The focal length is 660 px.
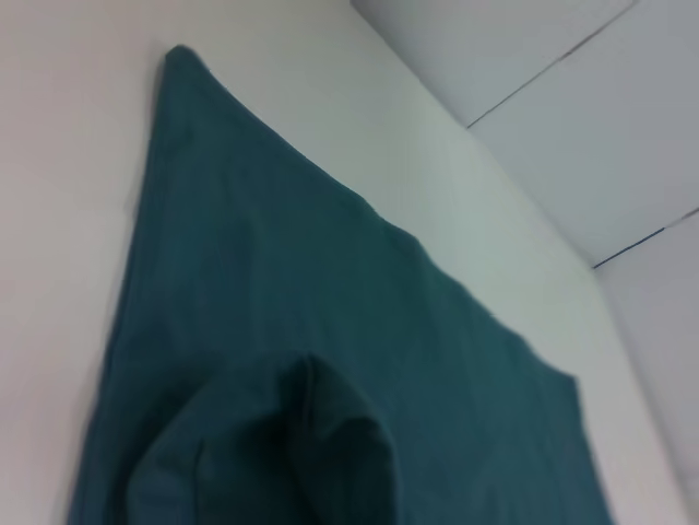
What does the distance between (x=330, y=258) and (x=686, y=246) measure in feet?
2.599

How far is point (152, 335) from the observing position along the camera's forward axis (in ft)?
0.906

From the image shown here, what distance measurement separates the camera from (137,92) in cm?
36.7

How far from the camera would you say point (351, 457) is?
27.4cm

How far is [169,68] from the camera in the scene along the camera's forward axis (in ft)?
1.291

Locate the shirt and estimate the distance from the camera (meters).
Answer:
[327, 294], 0.404 meters

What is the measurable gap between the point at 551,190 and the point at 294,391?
81.9cm

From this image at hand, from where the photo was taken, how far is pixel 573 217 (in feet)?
3.405

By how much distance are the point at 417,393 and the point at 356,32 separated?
479 millimetres

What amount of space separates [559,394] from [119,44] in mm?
494

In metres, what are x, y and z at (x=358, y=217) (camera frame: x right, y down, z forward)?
(0.012, -0.037, 0.490)

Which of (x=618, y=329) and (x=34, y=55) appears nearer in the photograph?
(x=34, y=55)

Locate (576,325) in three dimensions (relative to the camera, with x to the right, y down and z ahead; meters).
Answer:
(0.298, 0.075, 0.853)

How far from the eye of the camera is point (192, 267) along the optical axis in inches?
12.61

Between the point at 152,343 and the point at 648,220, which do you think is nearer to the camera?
the point at 152,343

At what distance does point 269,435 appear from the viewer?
0.292 m

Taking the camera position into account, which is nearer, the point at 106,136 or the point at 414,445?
the point at 106,136

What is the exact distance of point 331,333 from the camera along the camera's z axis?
1.268 ft
